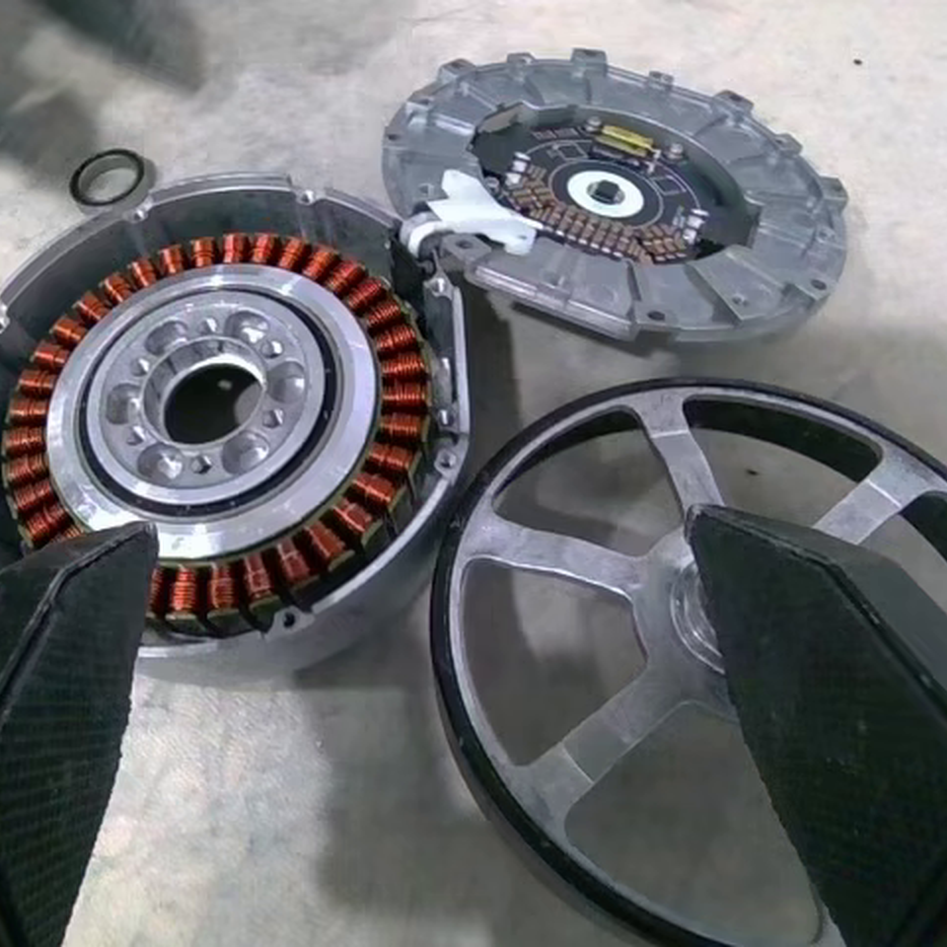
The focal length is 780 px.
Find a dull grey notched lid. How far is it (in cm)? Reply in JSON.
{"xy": [687, 221], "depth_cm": 15.1}
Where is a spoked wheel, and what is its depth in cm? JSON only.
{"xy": [533, 798], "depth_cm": 10.6}
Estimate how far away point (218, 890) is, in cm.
11.5
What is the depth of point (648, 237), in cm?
14.5
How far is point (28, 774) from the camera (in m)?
0.064
